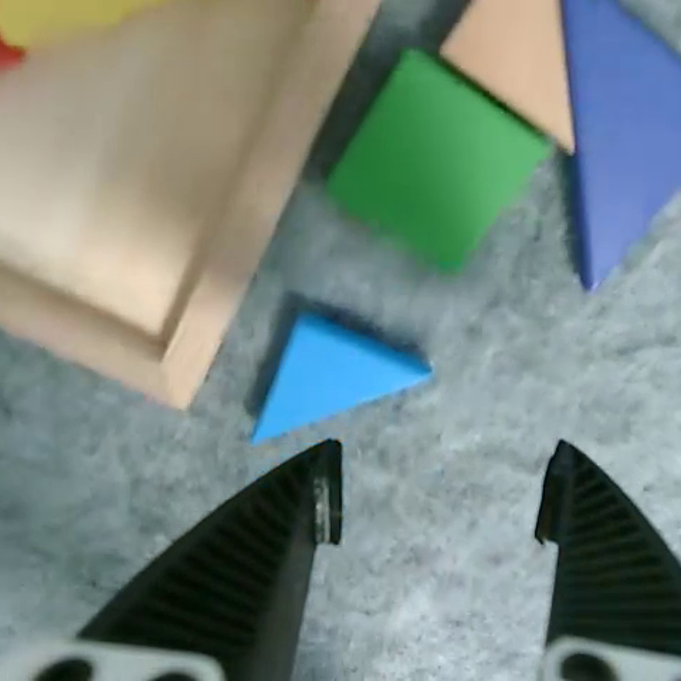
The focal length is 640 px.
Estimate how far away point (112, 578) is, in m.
0.18
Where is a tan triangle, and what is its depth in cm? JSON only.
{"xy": [507, 46], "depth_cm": 12.9}
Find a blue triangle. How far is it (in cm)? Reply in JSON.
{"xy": [649, 117], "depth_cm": 13.2}
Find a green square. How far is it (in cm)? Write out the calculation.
Pixel: (437, 156)
Edges: (389, 233), (482, 94)
Apparent size = √((482 - 389)² + (233 - 94)²) = 167 px
True size ≈ 3.4 cm
Depth = focal length × true size / apparent size = 640 × 3.4 / 167 = 13.0 cm
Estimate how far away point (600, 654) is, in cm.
7.3
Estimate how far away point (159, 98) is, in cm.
14.0
